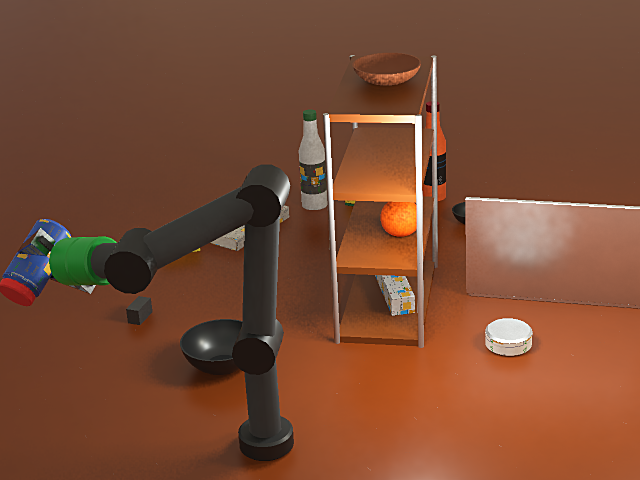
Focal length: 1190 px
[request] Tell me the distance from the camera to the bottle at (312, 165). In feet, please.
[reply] In this image, the depth of the bottle at (312, 165) is roughly 8.9 feet.
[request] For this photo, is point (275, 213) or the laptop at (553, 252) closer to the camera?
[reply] The nearer to the camera, of point (275, 213) and the laptop at (553, 252), is point (275, 213).
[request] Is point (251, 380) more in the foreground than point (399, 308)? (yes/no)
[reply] Yes
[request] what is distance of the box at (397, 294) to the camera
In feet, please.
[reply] Seen from the camera, the box at (397, 294) lies at a depth of 7.5 feet.
